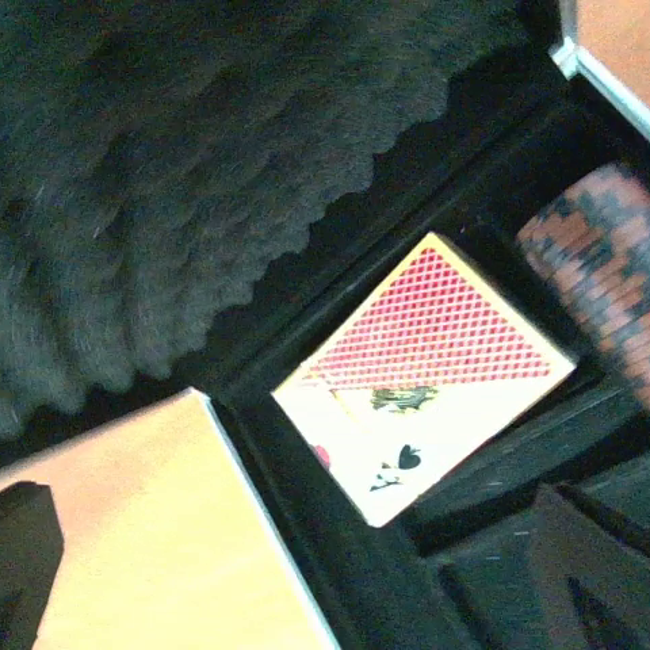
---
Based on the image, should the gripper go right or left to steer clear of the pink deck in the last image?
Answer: left
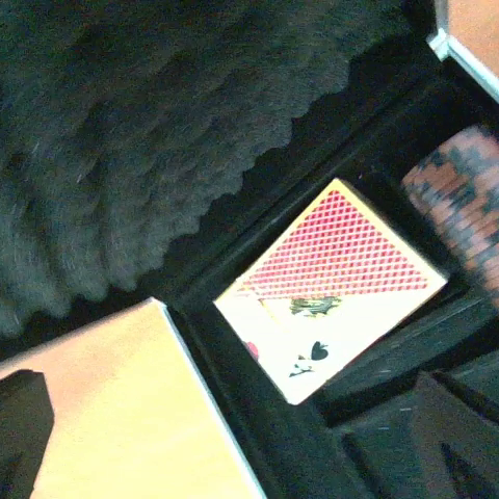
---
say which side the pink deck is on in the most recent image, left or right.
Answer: right
